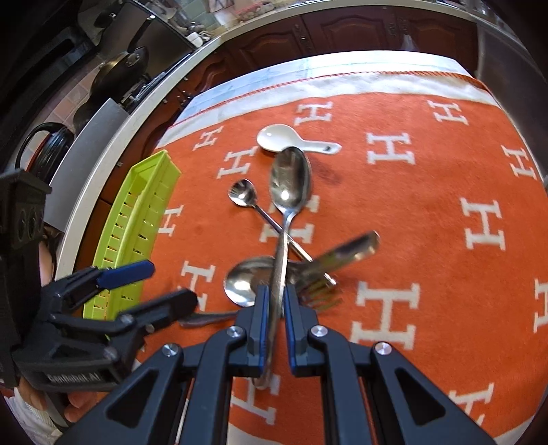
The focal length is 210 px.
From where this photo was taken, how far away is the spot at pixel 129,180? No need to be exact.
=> 12 in
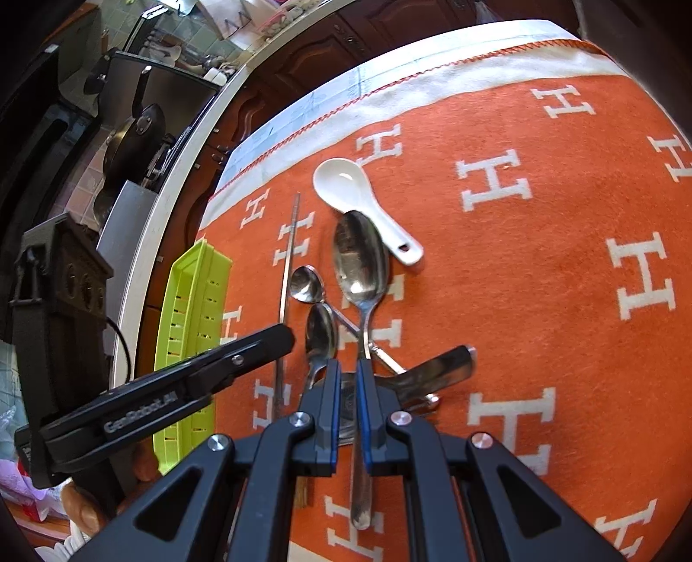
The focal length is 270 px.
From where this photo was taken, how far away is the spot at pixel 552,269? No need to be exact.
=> 4 in
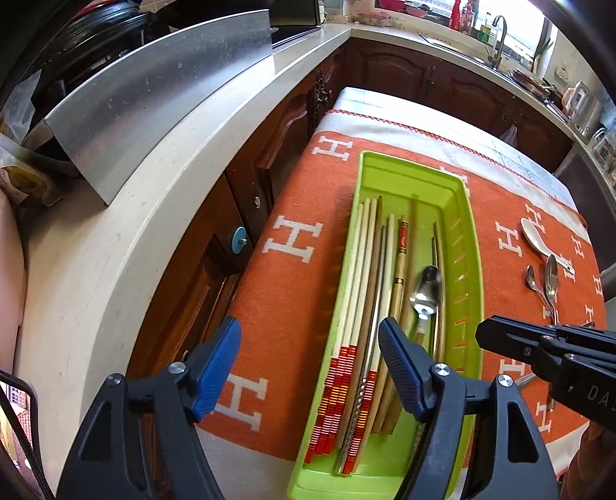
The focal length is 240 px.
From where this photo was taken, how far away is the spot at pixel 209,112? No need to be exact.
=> 7 in
